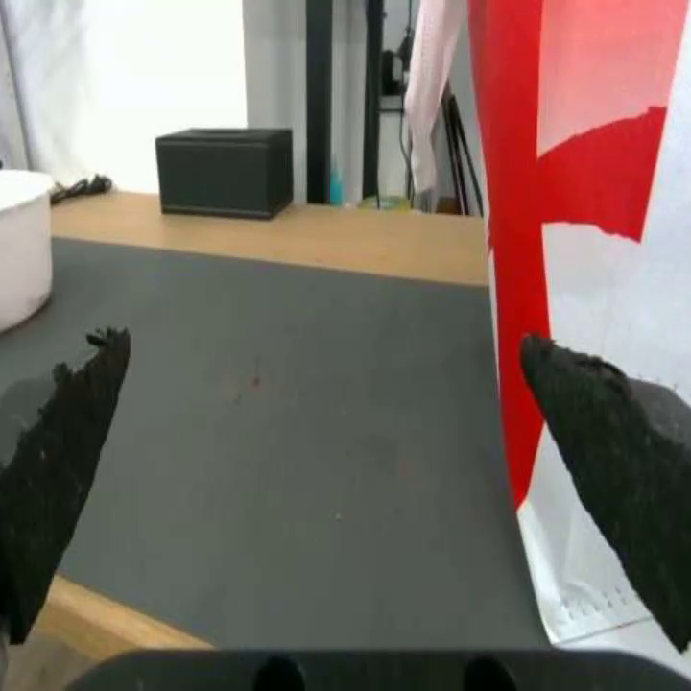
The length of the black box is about 0.226 m.
